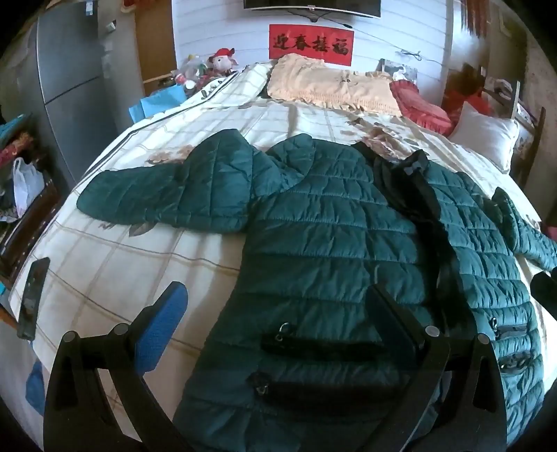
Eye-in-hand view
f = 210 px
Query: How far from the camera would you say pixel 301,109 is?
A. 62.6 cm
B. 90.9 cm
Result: A. 62.6 cm
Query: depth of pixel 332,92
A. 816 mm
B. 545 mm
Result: A. 816 mm
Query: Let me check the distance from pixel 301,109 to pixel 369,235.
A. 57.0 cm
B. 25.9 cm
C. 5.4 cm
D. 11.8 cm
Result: A. 57.0 cm
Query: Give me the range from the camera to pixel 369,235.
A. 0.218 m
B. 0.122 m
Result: A. 0.218 m
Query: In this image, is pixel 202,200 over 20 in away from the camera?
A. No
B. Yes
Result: A. No
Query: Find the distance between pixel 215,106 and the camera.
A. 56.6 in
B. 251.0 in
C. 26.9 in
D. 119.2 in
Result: C. 26.9 in
